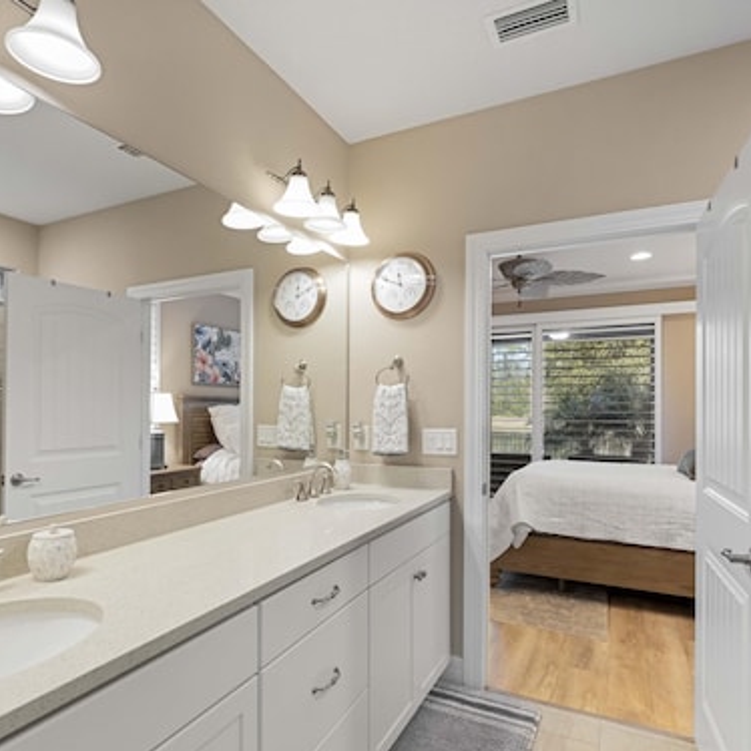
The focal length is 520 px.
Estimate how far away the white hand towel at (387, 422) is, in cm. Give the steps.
Endpoints: (390, 383), (390, 454)
Real size: about 33.7 cm
Apparent size = 454 - 383 = 71 px
Depth = focal length * real size / apparent size = 520 * 33.7 / 71 = 246.8 cm
